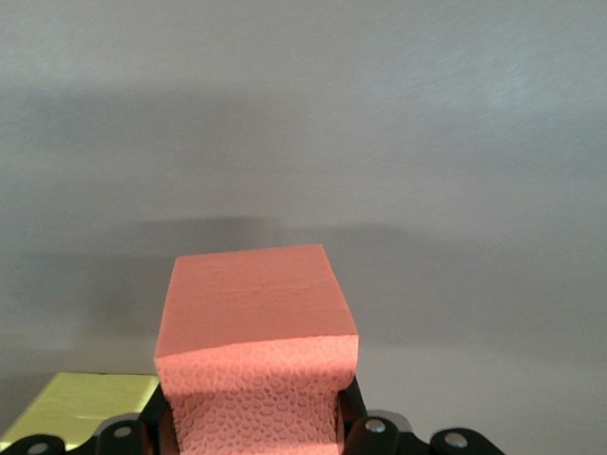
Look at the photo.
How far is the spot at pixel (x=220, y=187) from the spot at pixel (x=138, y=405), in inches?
5.1

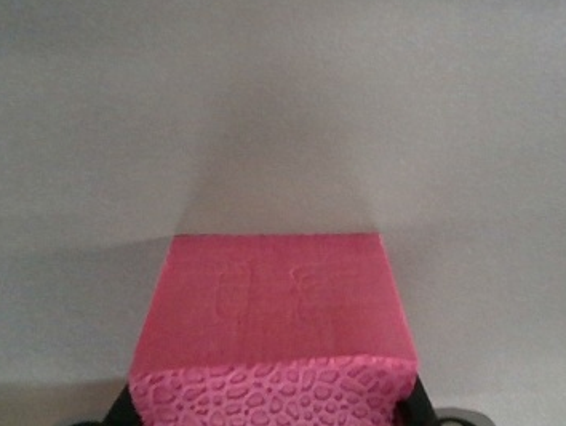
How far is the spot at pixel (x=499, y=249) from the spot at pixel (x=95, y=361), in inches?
5.0

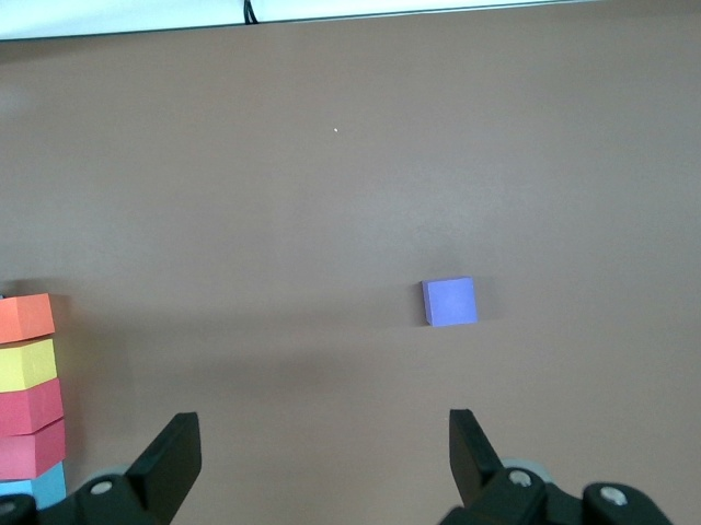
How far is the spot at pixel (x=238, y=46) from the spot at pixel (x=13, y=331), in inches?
20.1

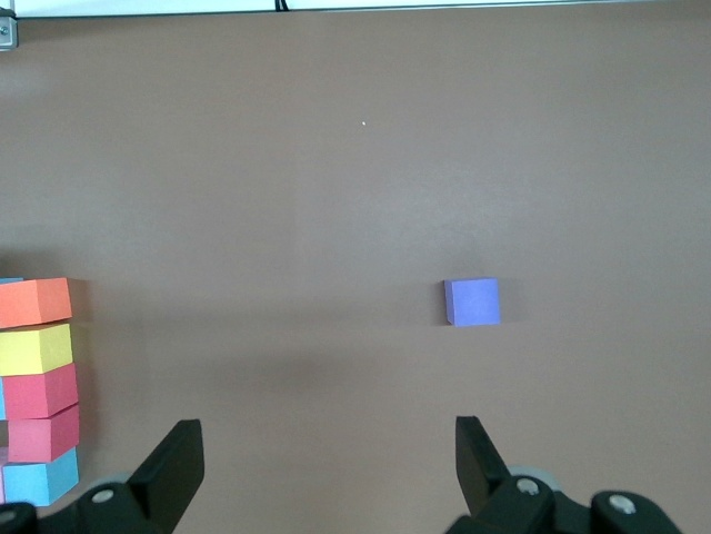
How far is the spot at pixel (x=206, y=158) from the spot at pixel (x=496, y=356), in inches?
20.2

